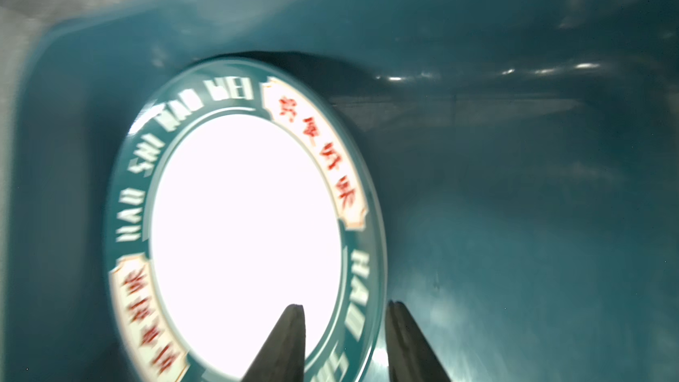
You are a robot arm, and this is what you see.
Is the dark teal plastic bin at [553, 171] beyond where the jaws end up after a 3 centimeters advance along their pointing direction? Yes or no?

yes

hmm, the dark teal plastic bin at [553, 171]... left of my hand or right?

To reach the dark teal plastic bin at [553, 171], the hand has to go right.

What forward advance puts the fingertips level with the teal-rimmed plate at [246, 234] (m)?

The forward offset of the teal-rimmed plate at [246, 234] from the gripper's fingertips along the gripper's pointing direction is 0.064 meters.

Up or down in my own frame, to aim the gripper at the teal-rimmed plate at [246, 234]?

To aim directly at the teal-rimmed plate at [246, 234], the end effector must shift, in its own frame, down.

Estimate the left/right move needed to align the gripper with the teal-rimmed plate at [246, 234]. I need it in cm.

Taken left-right from the claw, the teal-rimmed plate at [246, 234] is located 5.5 centimeters left.

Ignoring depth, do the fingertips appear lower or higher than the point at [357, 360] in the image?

The fingertips are higher in the image.

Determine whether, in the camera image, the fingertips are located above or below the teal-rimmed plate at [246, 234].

In the camera image, the fingertips are below the teal-rimmed plate at [246, 234].

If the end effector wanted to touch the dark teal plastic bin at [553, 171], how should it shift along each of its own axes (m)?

Using the gripper's own axes, the move from the fingertips to the dark teal plastic bin at [553, 171] is 0.099 meters right, 0.027 meters up and 0.047 meters forward.

